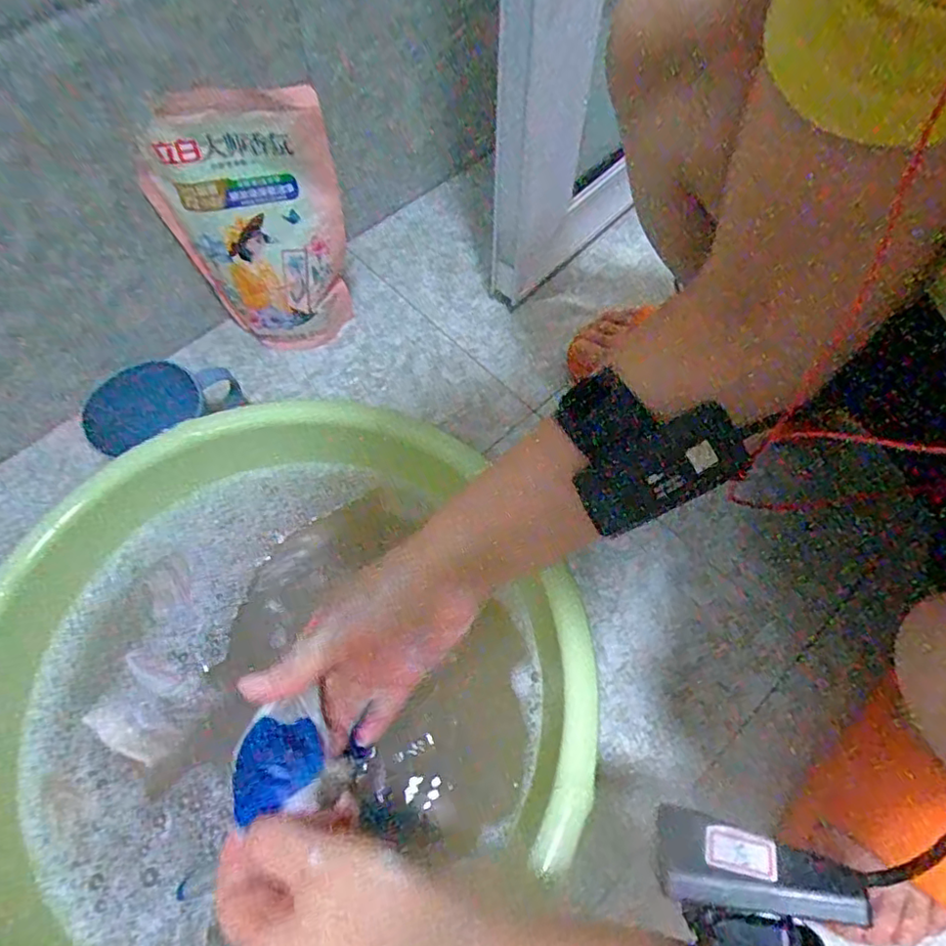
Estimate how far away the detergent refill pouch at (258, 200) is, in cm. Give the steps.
Edges: (278, 87), (278, 348)
Actual span ≈ 21.4 cm
Apparent span = 348 - 87 = 261 px
Focal length ≈ 600 px
Distance from the camera = focal length · actual span / apparent span = 600 · 21.4 / 261 = 49.2 cm
